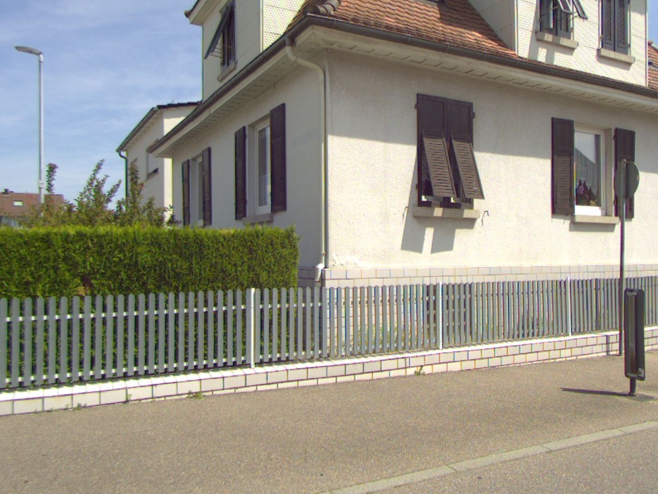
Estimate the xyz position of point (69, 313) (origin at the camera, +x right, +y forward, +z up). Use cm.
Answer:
(-253, 544, -62)

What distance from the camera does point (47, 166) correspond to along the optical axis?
8630mm

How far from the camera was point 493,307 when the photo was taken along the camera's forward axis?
7.95 metres

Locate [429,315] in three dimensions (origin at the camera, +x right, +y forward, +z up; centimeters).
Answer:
(135, 749, -88)

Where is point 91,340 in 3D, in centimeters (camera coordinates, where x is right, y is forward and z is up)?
(-236, 553, -89)

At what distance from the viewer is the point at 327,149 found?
7.73m

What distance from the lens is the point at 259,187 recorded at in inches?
415

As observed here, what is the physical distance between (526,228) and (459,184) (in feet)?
6.37

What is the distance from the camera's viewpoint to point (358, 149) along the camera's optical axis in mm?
8003

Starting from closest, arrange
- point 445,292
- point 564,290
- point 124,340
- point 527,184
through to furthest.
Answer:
point 124,340, point 445,292, point 564,290, point 527,184

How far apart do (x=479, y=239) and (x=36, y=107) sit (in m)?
11.4

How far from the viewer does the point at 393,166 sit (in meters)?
8.33

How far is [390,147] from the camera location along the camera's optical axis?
8272 mm

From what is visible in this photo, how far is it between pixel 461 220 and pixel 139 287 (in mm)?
5168

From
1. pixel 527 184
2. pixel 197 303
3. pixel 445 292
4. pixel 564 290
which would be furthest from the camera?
pixel 527 184

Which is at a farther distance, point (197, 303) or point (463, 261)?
point (463, 261)

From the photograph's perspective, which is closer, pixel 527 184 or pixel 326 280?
pixel 326 280

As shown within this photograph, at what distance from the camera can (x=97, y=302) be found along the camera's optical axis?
5.87 m

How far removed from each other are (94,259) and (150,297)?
693 millimetres

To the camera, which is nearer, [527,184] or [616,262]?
[616,262]

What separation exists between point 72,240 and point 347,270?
355 centimetres

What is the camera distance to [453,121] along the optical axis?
886cm

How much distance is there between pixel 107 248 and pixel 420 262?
456 cm
